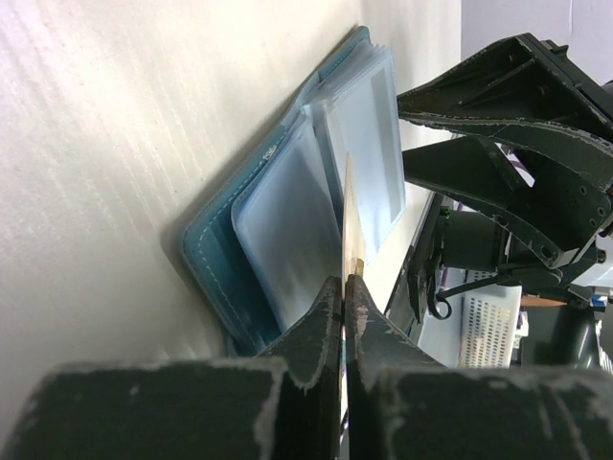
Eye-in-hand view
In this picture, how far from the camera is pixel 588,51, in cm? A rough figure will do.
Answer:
53
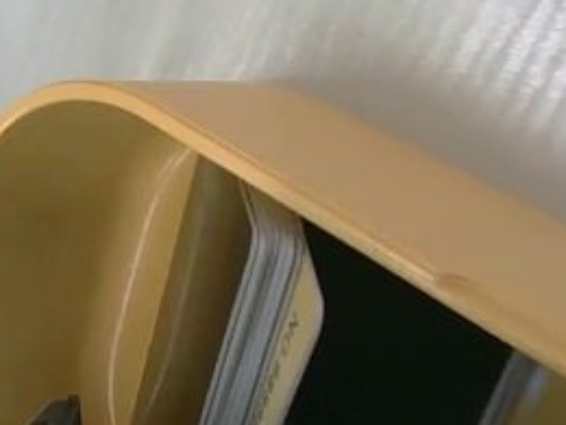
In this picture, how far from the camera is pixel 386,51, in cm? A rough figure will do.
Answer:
15
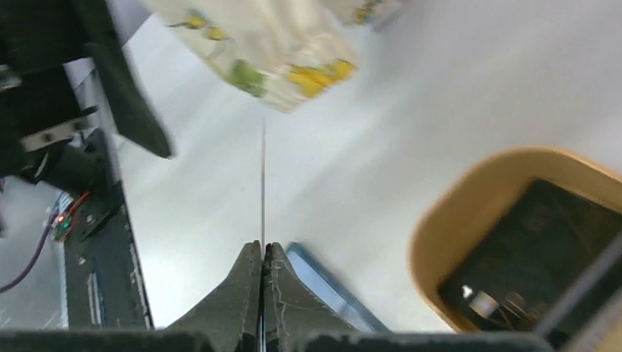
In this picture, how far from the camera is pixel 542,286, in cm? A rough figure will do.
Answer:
22
